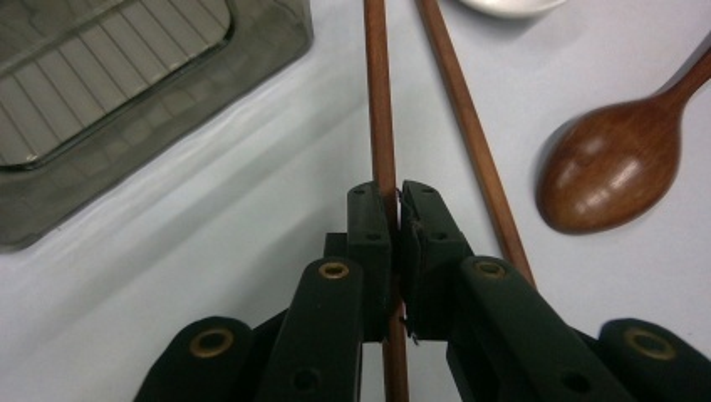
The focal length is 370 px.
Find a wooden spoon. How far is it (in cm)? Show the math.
Position in the image: (617, 158)
Edges: (613, 104), (667, 189)
Apparent span = sqrt((667 - 613)^2 + (189 - 104)^2) = 101 px
True span: about 3.8 cm
Distance = focal length * true span / apparent span = 370 * 3.8 / 101 = 13.9 cm
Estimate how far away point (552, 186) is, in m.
0.14
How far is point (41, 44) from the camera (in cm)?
16.1
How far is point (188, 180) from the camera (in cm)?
14.3
